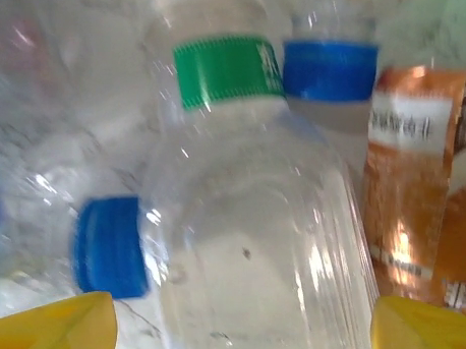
<question>Does the ray from the fingers go within 2 cm of the blue cap at x=325, y=70? Write 1 for yes and 0 for no.</question>
<answer>0</answer>
<question>what is distance of the blue cap at x=325, y=70 to the camera
(Unit: cm) Round it. Leave out the unit.</question>
<answer>12</answer>
